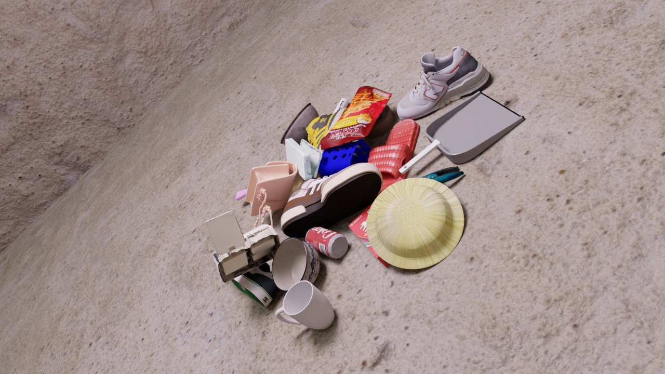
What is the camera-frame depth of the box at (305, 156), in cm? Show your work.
Edges: (304, 139), (304, 179)
Real span across the line of sight ≈ 10.2 cm
Apparent span = 179 - 139 = 40 px
Focal length ≈ 480 px
Distance = focal length * real span / apparent span = 480 * 10.2 / 40 = 122.4 cm
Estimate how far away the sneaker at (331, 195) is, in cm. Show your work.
Edges: (280, 218), (382, 181)
Real span across the line of sight ≈ 24.5 cm
Apparent span = sqrt((382 - 280)^2 + (218 - 181)^2) = 109 px
Distance = focal length * real span / apparent span = 480 * 24.5 / 109 = 107.9 cm
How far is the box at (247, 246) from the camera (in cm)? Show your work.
Edges: (214, 261), (277, 233)
Real span across the line of sight ≈ 14.7 cm
Apparent span = sqrt((277 - 214)^2 + (261 - 233)^2) = 69 px
Distance = focal length * real span / apparent span = 480 * 14.7 / 69 = 102.3 cm
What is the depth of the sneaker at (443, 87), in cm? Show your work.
Edges: (397, 114), (487, 70)
Real span across the line of sight ≈ 23.7 cm
Apparent span = sqrt((487 - 397)^2 + (114 - 70)^2) = 100 px
Distance = focal length * real span / apparent span = 480 * 23.7 / 100 = 113.8 cm
